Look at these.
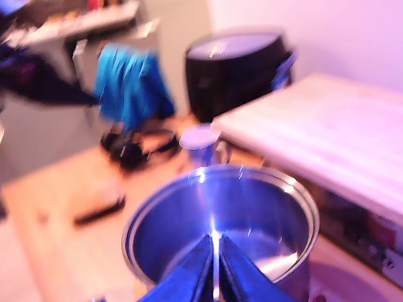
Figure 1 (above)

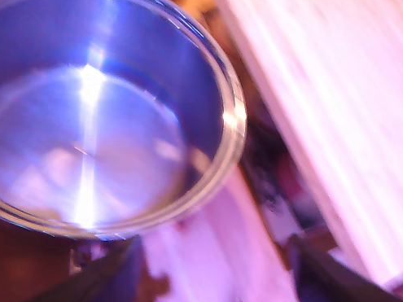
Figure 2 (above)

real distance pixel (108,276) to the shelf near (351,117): 0.32 m
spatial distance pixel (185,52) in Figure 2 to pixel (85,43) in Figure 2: 0.11 m
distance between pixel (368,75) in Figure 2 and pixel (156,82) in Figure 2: 0.23 m
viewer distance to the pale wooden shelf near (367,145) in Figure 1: 0.51 m
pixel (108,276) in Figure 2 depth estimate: 0.10 m
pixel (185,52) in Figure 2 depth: 0.37 m
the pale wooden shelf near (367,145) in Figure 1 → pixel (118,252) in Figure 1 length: 0.42 m
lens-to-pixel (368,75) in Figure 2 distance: 0.39 m
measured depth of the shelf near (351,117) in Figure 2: 0.36 m
